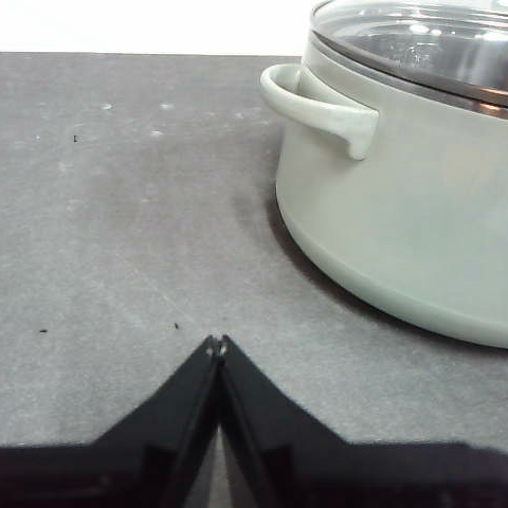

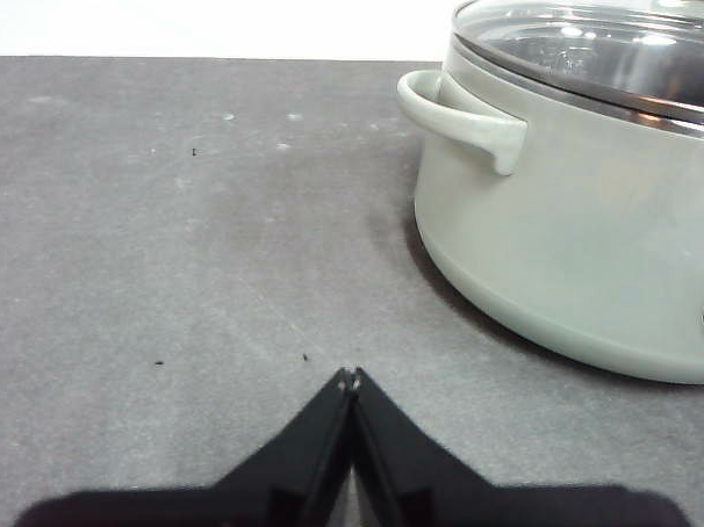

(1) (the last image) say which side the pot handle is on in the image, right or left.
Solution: right
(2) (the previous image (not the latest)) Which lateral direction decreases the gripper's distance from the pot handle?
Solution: right
